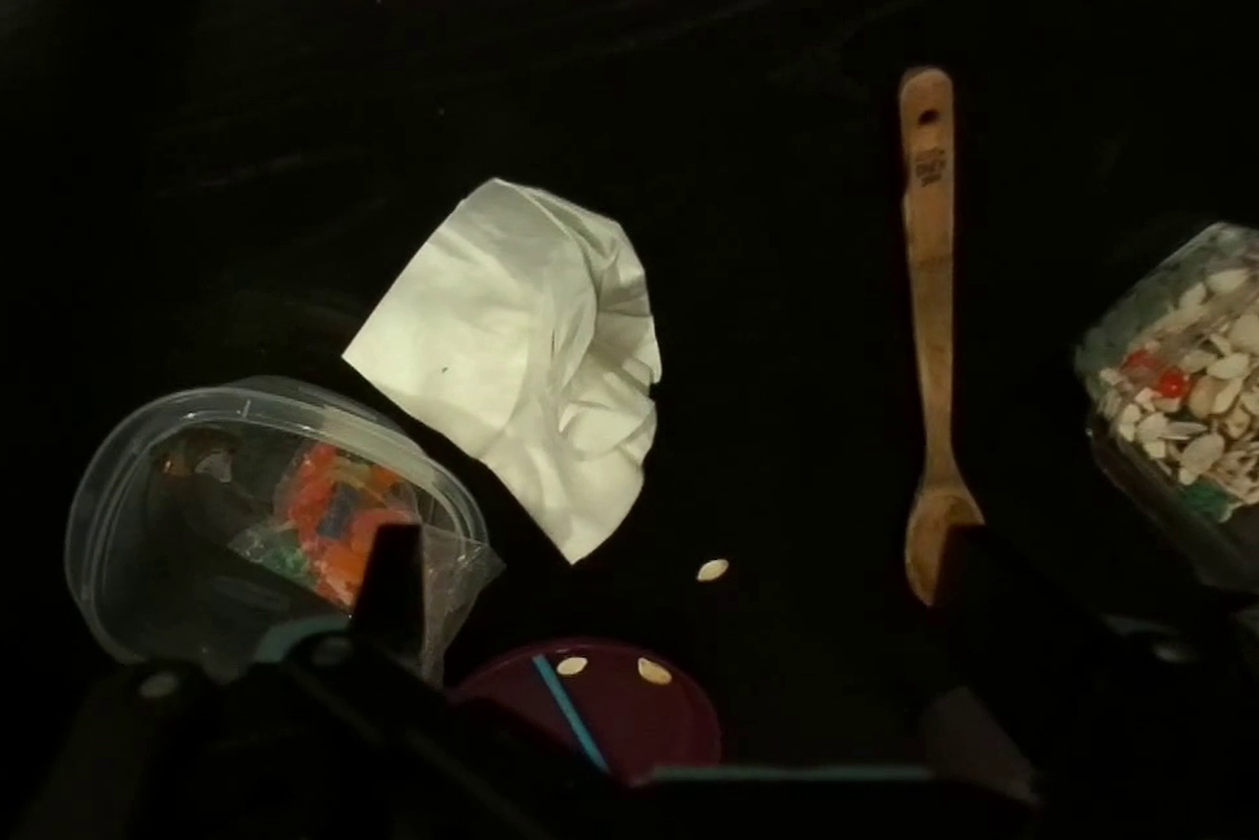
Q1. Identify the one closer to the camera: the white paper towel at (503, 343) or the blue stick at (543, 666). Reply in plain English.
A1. Of the white paper towel at (503, 343) and the blue stick at (543, 666), the one in front from the camera's view is the white paper towel.

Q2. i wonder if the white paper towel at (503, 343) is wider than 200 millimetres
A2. no

